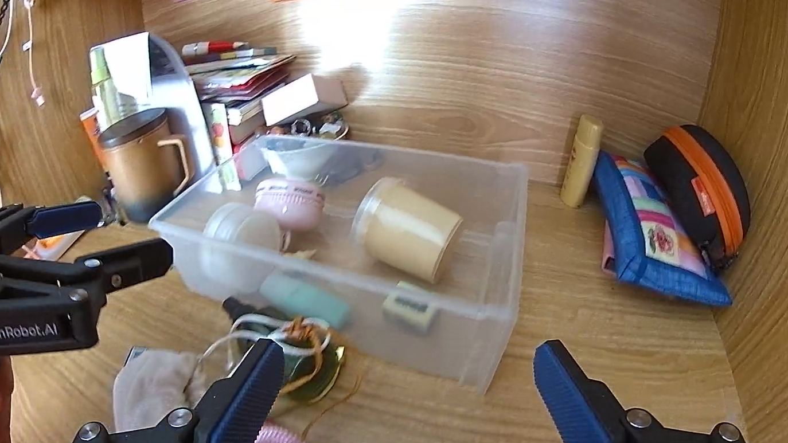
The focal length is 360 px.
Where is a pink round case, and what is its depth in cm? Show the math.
Position in the image: (290, 204)
Edges: (286, 229), (292, 179)
Span in the image = sqrt((292 - 286)**2 + (229 - 179)**2) = 50 px
True span ~ 4.1 cm
Distance from the camera = focal length * true span / span in the image = 360 * 4.1 / 50 = 29.5 cm
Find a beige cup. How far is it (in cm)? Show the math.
Position in the image: (413, 232)
Edges: (360, 207), (448, 247)
Span in the image = sqrt((448 - 360)**2 + (247 - 207)**2) = 97 px
True span ~ 6.7 cm
Distance from the camera = focal length * true span / span in the image = 360 * 6.7 / 97 = 24.9 cm
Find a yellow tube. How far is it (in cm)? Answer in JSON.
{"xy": [581, 158], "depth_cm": 32.8}
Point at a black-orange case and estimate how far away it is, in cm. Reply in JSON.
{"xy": [706, 193], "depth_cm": 21.0}
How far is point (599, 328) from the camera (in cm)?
24.3
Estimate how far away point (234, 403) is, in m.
0.073
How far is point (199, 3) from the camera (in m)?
0.338
